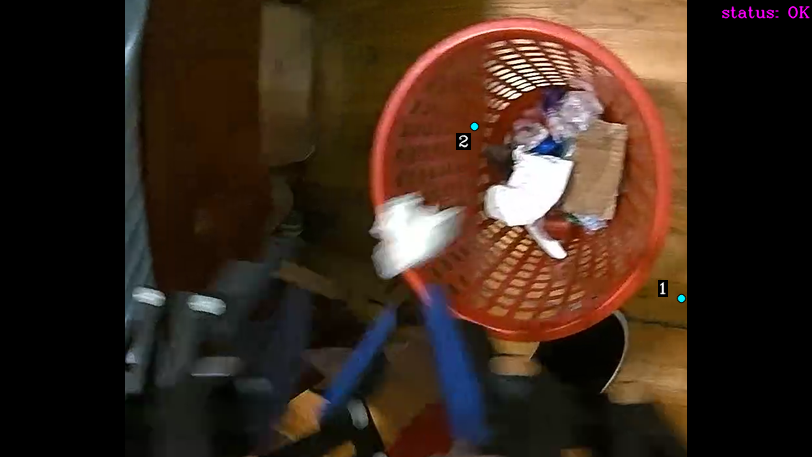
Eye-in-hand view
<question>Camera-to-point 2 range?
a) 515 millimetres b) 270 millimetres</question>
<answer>a</answer>
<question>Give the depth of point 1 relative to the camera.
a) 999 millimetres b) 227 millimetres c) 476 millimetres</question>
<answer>c</answer>
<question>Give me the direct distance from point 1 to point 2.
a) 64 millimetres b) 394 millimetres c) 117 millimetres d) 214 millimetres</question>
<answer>b</answer>
